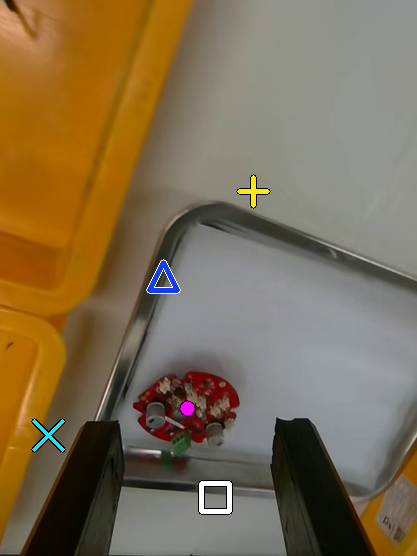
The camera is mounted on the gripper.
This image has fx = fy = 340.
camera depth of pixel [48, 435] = 294 millimetres.
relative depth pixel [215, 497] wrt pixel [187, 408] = 71 millimetres.
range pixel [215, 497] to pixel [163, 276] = 281 millimetres.
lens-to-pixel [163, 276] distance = 249 millimetres.
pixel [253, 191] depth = 267 millimetres.
